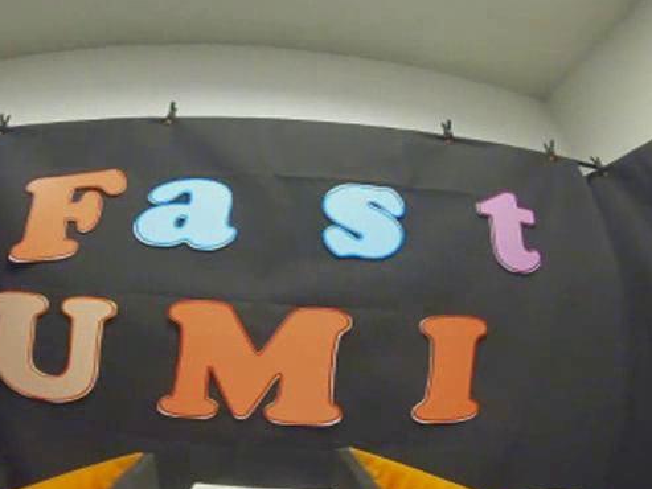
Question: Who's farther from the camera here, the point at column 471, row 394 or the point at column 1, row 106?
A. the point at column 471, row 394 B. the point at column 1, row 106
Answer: B.

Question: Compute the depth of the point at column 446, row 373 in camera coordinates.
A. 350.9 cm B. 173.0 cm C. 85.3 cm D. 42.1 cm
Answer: C.

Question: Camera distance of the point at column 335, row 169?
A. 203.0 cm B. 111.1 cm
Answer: B.

